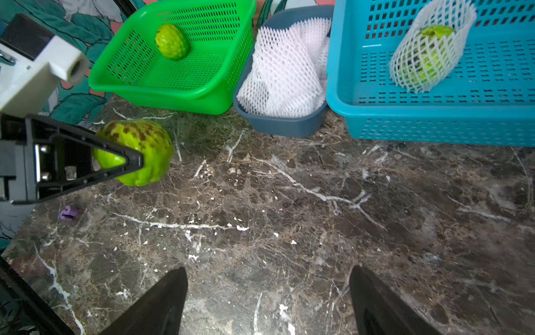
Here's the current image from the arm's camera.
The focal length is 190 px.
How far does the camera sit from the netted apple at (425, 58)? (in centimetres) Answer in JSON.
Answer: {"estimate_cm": 25.5}
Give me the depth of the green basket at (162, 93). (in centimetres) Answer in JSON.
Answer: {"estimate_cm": 33.0}
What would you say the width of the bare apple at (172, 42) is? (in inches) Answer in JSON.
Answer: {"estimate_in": 3.1}
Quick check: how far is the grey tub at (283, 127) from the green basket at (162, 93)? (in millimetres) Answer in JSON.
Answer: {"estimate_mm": 222}
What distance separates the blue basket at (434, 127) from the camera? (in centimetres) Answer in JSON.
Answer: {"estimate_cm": 22.9}
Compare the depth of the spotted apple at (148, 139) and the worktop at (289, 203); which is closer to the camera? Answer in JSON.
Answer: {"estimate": "spotted apple"}
